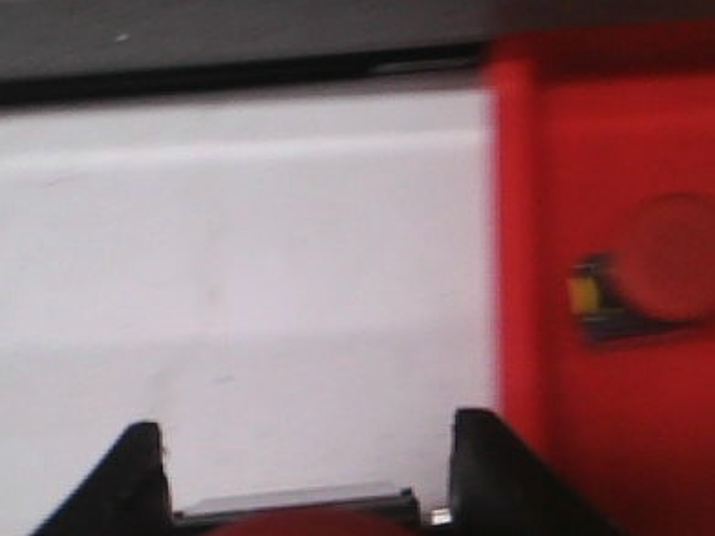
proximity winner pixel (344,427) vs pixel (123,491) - Pixel (123,491)
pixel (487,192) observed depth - 34.4 cm
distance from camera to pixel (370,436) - 32.4 cm
